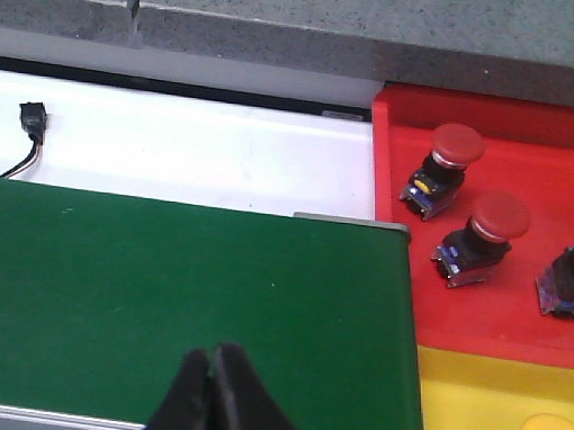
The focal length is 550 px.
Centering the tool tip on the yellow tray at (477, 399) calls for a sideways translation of 175 mm right.
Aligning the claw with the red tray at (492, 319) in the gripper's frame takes 201 mm right and 127 mm down.
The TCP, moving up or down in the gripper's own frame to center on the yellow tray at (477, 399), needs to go 161 mm down.
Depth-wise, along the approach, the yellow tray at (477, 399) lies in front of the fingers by 217 mm.
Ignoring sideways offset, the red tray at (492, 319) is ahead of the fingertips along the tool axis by 266 mm.
